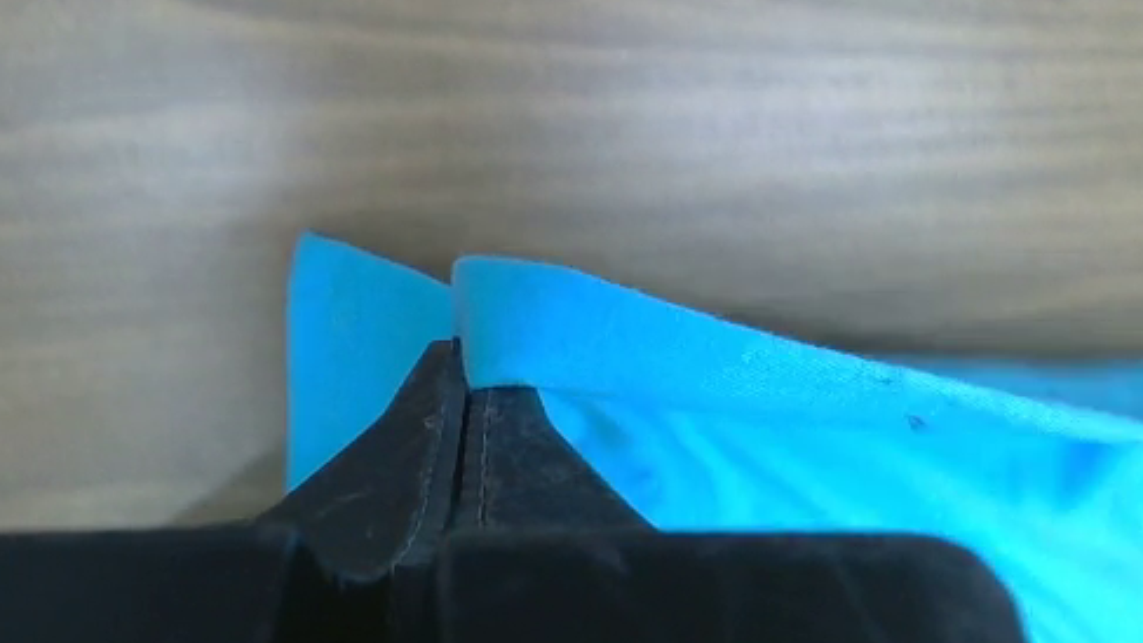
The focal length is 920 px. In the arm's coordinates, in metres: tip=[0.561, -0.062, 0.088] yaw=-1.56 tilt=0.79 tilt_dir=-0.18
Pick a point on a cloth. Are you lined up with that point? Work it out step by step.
Cloth: pixel (1099, 482)
Spot straight below the gripper: (442, 306)
Offset right in the picture: about 0.174 m
Offset up in the picture: about -0.056 m
Picture right, in the arm's axes = (cos(yaw), sin(yaw)) = (cos(-1.56), sin(-1.56)) = (0.011, -1.000)
Picture up, in the arm's axes = (-sin(yaw), cos(yaw)) = (1.000, 0.011)
Move = offset right * picture right + offset up * picture up = 0.174 * (0.011, -1.000) + (-0.056) * (1.000, 0.011) = (-0.054, -0.175) m
New position = tip + move = (0.561, -0.062) + (-0.054, -0.175) = (0.507, -0.237) m
Length of the move = sqrt((-0.054)^2 + (-0.175)^2) = 0.183 m
Lined up (within 0.02 m)? 0.183 >= 0.02, so no
